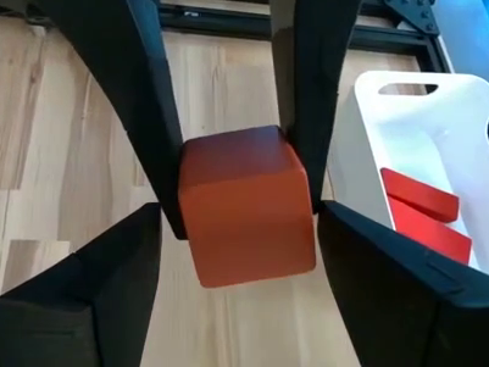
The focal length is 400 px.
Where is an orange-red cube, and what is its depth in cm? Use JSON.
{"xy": [245, 206], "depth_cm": 10.3}
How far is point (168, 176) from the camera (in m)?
0.112
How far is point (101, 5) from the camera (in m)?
0.091
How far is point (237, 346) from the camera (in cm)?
29.5
